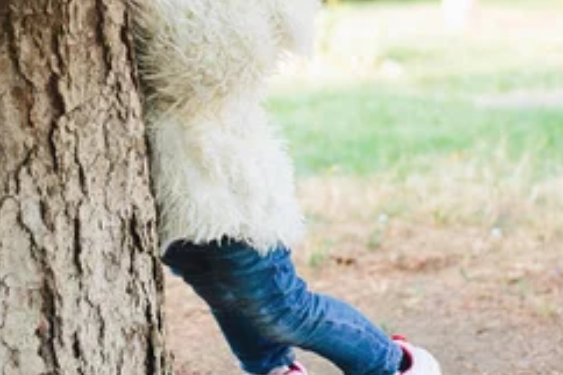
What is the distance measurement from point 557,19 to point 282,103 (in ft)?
29.0

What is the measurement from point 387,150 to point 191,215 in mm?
4173

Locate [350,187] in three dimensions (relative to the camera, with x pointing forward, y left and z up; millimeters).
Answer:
(5383, -313, 3)

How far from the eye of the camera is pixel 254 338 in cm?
258

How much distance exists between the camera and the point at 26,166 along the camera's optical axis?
179 centimetres

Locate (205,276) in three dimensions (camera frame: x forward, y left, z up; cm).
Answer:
(229, 15, -17)

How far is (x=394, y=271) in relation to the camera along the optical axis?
4.21 metres

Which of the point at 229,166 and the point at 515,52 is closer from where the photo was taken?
the point at 229,166

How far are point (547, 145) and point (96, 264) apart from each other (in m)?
4.82

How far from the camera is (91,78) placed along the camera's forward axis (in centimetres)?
187

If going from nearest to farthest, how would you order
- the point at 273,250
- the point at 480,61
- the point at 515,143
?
1. the point at 273,250
2. the point at 515,143
3. the point at 480,61

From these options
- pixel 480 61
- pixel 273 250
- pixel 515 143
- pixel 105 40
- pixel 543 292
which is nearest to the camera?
pixel 105 40

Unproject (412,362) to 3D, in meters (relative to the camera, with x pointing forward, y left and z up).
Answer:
(2.65, -0.29, -0.39)

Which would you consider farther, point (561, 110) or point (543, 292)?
point (561, 110)

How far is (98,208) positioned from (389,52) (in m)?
9.05

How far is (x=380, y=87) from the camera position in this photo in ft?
28.2

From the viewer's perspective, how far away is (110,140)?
1918 mm

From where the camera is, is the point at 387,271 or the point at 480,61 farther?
the point at 480,61

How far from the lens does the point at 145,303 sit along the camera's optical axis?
202cm

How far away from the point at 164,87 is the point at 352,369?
2.72 ft

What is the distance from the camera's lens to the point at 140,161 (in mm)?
2001

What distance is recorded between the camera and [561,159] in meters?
6.03

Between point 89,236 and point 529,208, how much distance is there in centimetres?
342
